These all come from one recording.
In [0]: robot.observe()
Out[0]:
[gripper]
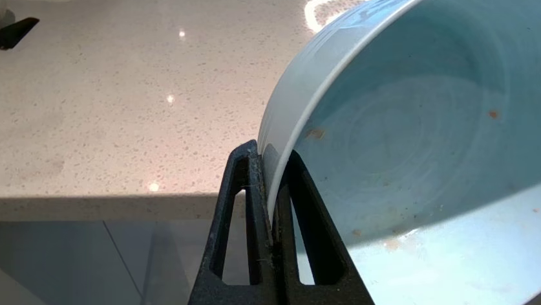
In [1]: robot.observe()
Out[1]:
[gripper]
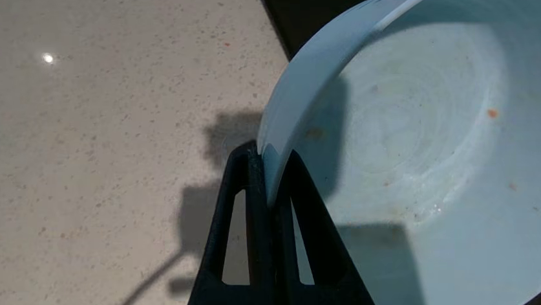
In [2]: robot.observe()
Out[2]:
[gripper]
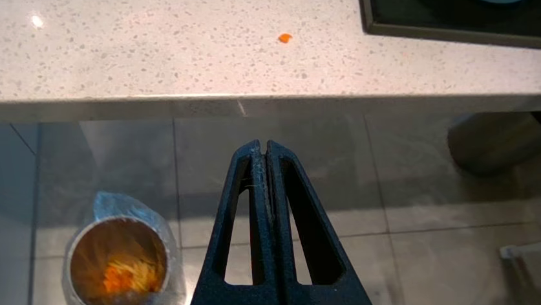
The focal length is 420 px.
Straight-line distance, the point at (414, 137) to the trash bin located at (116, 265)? about 88.7 cm
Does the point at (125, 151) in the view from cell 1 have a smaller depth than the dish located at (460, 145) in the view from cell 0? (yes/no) no
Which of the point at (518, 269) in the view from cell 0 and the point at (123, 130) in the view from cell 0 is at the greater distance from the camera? the point at (123, 130) in the view from cell 0
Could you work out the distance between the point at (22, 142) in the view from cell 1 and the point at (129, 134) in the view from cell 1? about 9.4 cm
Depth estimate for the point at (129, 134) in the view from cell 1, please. about 33.5 cm
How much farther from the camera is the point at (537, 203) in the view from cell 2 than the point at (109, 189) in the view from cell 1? 96.1 cm
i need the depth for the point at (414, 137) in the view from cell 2 about 125.8 cm
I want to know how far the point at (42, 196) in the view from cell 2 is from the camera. about 95.0 cm
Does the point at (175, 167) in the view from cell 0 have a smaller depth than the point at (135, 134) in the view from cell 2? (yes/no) yes
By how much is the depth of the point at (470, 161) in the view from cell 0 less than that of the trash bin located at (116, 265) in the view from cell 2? 65.1 cm
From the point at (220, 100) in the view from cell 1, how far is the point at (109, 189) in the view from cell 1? about 11.4 cm
